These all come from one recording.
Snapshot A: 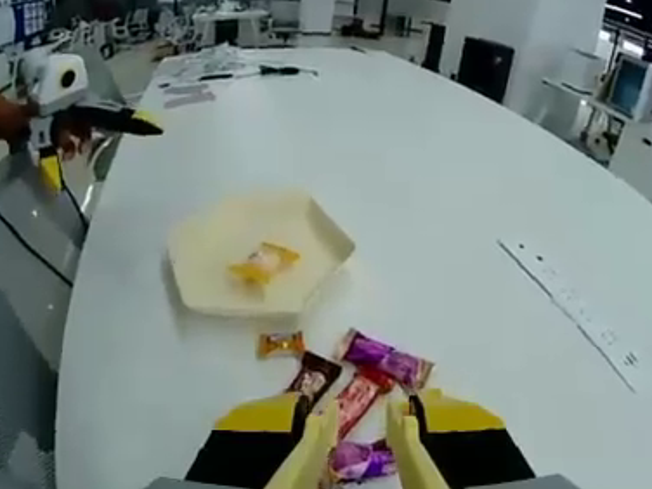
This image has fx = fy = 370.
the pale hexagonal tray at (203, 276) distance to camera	39.9 cm
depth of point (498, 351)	34.0 cm
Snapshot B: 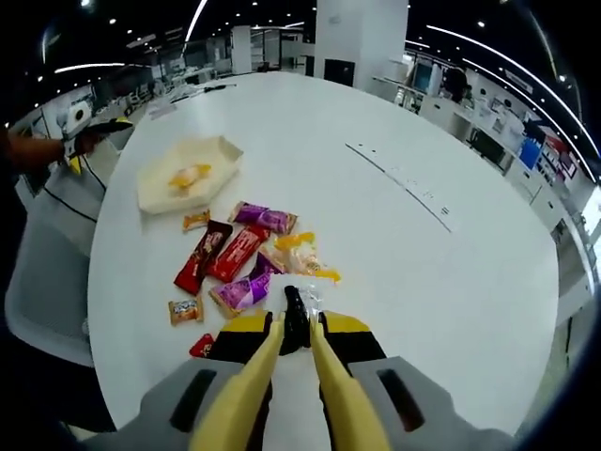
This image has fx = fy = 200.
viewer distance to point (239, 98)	70.5 cm
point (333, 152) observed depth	38.5 cm
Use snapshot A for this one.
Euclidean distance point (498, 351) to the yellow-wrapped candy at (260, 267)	26.5 cm
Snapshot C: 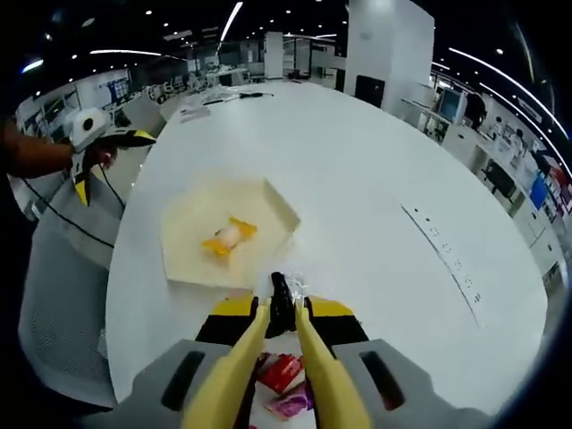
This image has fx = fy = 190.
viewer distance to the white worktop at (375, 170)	41.6 cm
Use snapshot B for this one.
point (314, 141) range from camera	41.5 cm
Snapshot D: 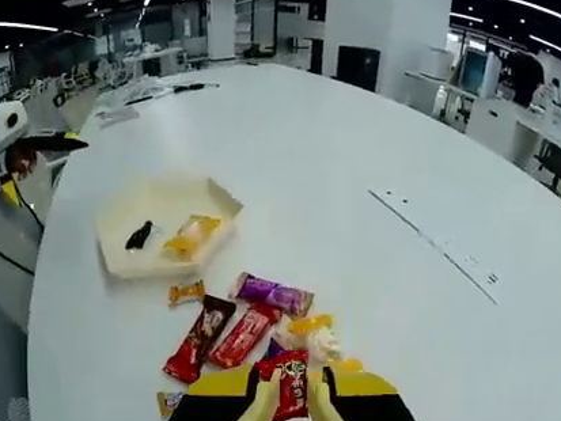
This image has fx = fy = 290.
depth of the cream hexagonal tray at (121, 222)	39.4 cm
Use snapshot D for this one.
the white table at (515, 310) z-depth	27.6 cm
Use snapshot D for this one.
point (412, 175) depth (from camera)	55.0 cm
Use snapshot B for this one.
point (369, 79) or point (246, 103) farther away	point (369, 79)
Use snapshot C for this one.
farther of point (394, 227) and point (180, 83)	point (180, 83)
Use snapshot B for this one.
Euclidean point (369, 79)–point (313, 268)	304.9 cm
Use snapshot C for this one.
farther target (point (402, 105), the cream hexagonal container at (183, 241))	point (402, 105)
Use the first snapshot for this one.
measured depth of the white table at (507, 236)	50.4 cm
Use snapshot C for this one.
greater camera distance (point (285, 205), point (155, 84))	point (155, 84)
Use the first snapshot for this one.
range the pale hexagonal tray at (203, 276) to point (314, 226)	15.4 cm
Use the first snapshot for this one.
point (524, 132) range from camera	92.7 cm
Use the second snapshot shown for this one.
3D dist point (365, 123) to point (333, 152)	24.6 cm
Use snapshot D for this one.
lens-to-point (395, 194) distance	48.7 cm
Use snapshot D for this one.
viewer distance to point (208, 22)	529.4 cm
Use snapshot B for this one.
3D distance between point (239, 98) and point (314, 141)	54.9 cm
